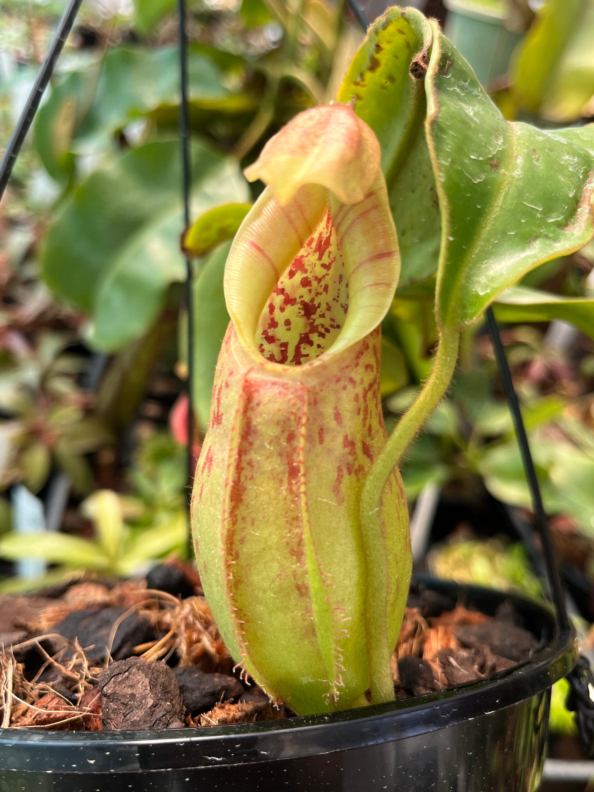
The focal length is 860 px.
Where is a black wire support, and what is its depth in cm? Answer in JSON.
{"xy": [529, 470], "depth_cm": 20.4}
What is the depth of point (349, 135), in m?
0.153
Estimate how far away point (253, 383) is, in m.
0.166
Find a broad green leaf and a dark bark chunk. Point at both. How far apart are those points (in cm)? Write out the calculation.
Broad green leaf: at (399, 131), depth ≈ 19.0 cm
Dark bark chunk: at (102, 630), depth ≈ 20.6 cm
Difference in the image plane ≈ 13.4 cm
Depth difference = 20.6 - 19.0 = 1.6 cm
Distance = √(difference in the image plane² + depth difference²) = √(13.4² + 1.6²) = 13.5 cm
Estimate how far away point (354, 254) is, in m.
0.172
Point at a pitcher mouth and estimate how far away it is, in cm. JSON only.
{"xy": [314, 245], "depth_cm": 18.3}
